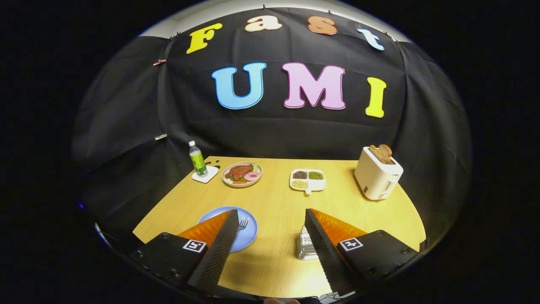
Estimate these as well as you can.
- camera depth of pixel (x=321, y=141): 31.9 in
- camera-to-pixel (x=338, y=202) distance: 18.1 in
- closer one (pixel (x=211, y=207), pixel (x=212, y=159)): pixel (x=211, y=207)
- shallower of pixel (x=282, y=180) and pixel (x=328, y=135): pixel (x=282, y=180)
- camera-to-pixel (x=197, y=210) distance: 17.9 in
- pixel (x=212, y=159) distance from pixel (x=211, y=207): 20.2 in
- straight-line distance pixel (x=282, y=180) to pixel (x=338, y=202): 11.1 in
